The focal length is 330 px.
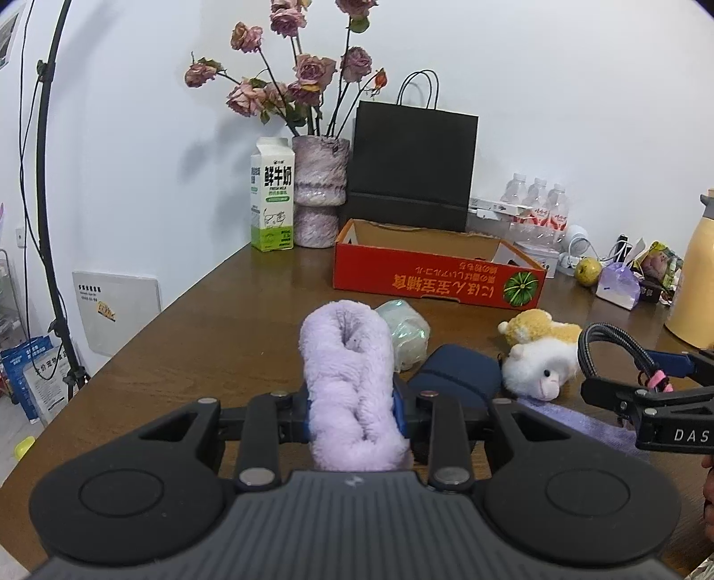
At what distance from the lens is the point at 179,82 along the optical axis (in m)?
0.67

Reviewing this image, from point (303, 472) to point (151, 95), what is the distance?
1.04m

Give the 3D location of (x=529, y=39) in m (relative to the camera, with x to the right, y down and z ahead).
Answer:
(0.459, -0.681, 0.589)

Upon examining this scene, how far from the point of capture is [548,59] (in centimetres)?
60.5

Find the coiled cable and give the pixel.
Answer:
(600, 335)

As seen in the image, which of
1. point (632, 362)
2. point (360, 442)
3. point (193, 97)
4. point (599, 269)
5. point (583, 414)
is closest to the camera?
point (360, 442)

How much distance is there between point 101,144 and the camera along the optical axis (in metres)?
0.73

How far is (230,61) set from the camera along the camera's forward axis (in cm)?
65.7

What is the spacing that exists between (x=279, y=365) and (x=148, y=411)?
0.13m

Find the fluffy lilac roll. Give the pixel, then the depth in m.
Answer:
[350,379], 0.120 m

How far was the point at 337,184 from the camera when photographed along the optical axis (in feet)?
2.20

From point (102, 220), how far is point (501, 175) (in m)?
1.19

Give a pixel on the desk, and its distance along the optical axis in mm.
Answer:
(214, 330), 360 mm

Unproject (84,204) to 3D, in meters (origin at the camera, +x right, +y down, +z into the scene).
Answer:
(-0.902, -0.310, 0.802)

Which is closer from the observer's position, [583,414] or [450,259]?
[583,414]

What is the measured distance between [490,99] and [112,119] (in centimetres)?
107.6

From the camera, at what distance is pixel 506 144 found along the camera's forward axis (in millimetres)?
714

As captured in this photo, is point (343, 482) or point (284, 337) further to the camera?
point (284, 337)

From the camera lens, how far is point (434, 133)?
0.62 meters

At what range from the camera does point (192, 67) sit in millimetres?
493
